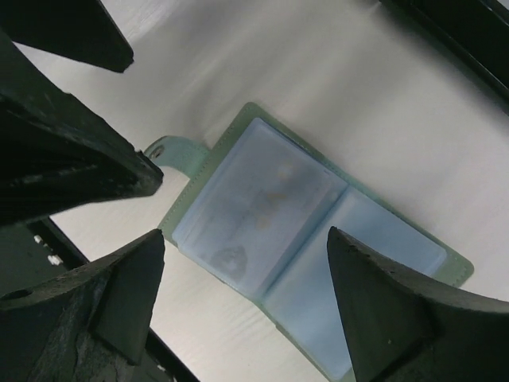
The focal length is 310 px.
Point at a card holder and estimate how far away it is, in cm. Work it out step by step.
Location: (258, 206)
Endpoints: (239, 292), (343, 172)
Size in the image = √((343 − 239)² + (292 − 172)²) = 159 px
Actual size ≈ 9.9 cm
Distance = focal length × actual size / size in the image = 310 × 9.9 / 159 = 19.3 cm
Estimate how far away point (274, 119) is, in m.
0.191
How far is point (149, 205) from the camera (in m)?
0.205
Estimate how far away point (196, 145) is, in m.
0.196
